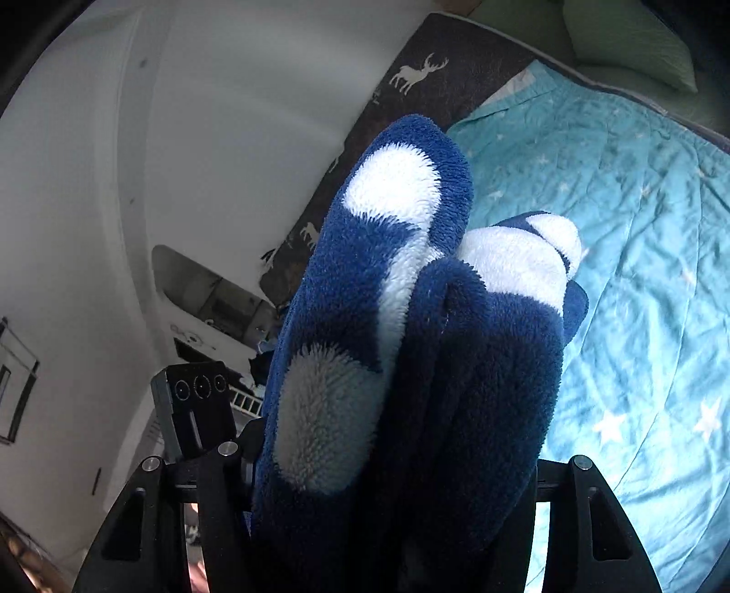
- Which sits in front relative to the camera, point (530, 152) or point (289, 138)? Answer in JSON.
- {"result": "point (530, 152)"}
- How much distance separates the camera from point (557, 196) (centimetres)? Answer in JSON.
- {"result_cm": 32}
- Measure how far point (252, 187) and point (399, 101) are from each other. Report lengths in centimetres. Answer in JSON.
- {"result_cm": 100}
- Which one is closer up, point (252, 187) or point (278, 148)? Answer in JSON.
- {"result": "point (278, 148)"}
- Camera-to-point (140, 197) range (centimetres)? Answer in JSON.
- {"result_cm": 157}
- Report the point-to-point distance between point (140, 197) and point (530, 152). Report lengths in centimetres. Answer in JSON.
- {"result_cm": 253}
